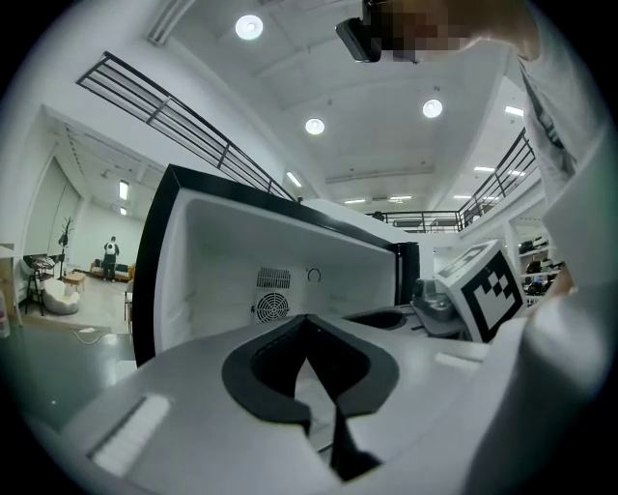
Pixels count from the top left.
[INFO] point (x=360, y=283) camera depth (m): 0.36
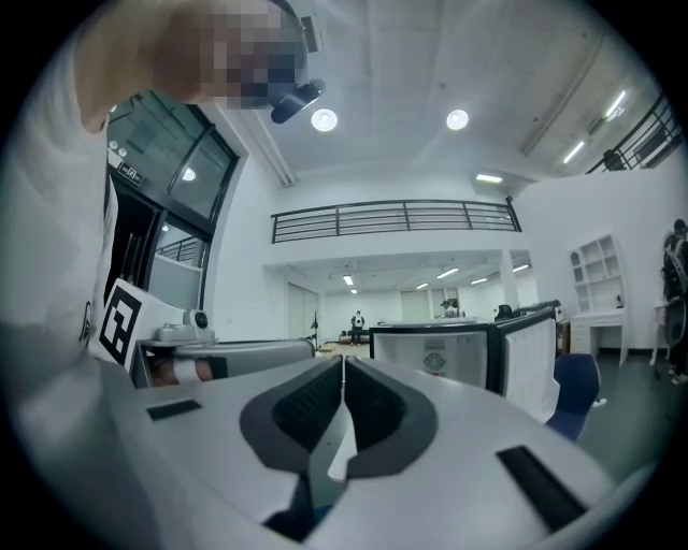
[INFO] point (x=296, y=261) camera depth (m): 3.28
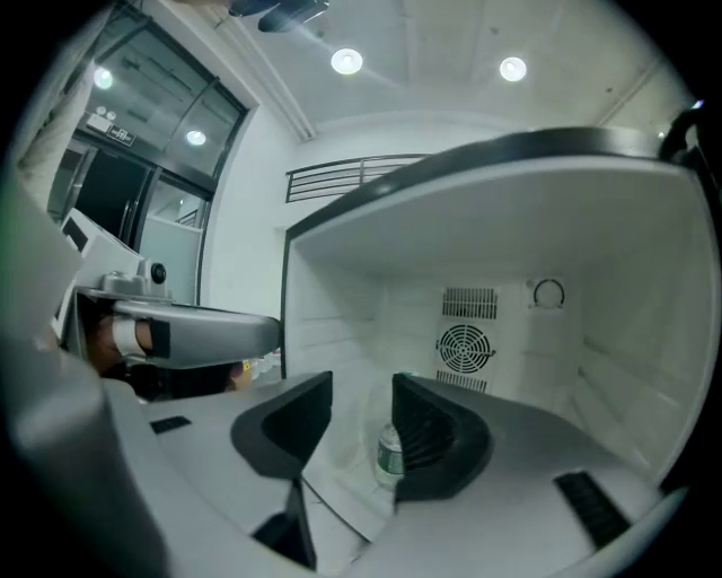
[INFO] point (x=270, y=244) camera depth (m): 2.92
